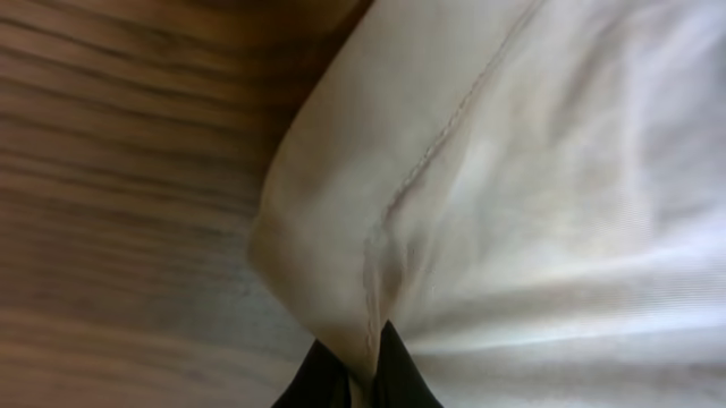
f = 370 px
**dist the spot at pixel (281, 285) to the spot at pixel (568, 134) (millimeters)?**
Somewhere around 91mm.

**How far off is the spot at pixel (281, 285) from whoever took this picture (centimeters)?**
I'd say 11.1cm.

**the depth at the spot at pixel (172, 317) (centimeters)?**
Its depth is about 11.8cm.

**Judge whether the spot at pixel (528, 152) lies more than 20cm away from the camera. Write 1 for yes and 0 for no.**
0

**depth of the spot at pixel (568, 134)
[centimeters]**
Roughly 9.8cm from the viewpoint.

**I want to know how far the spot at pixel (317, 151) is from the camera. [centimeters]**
It's 9.6cm away.

